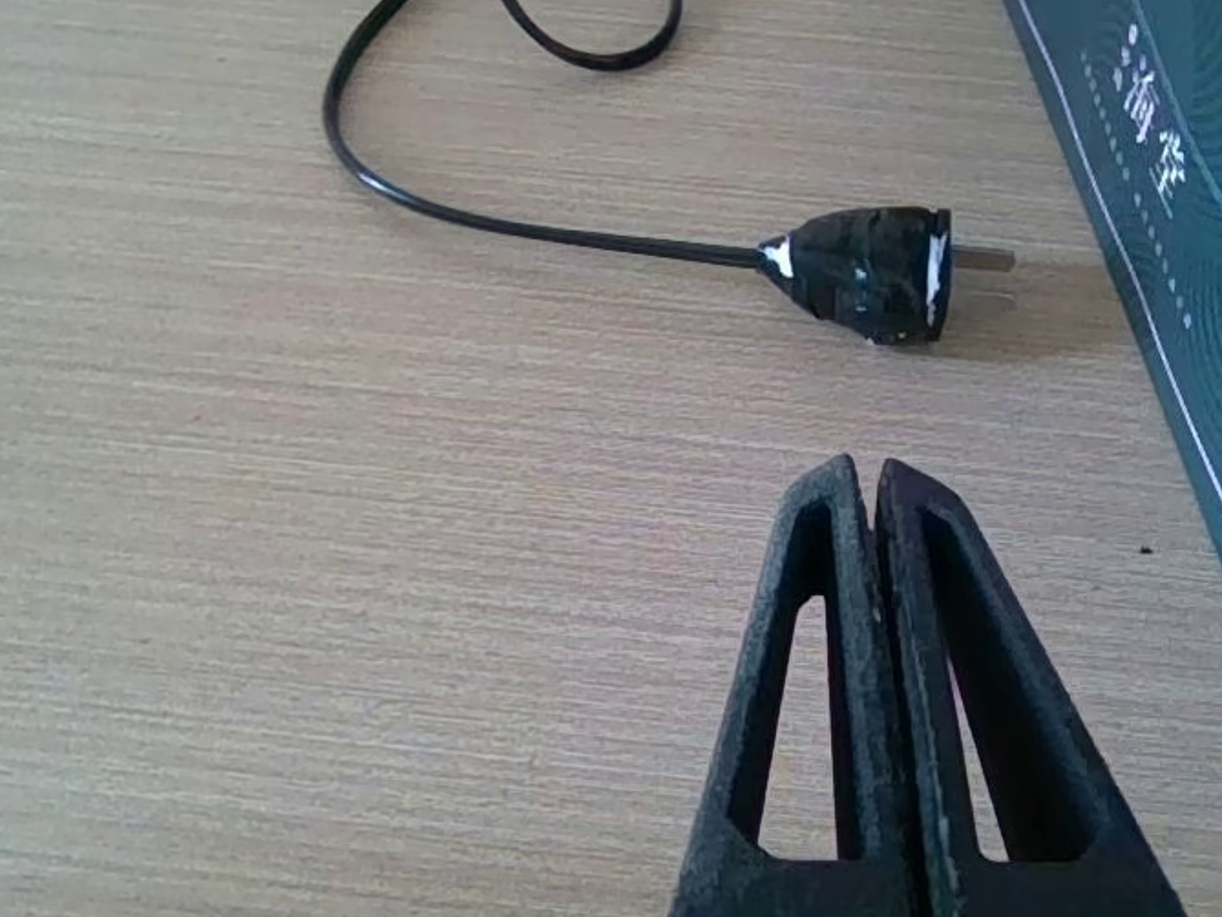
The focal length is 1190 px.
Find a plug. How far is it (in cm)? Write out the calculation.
Pixel: (866, 258)
Edge pixels: (882, 209), (890, 342)
Size in the image = √((890 − 882)² + (342 − 209)²) = 133 px
True size ≈ 2.9 cm
Distance = focal length × true size / size in the image = 1190 × 2.9 / 133 = 25.9 cm
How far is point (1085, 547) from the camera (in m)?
0.250
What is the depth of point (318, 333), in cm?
27.2
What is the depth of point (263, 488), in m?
0.253
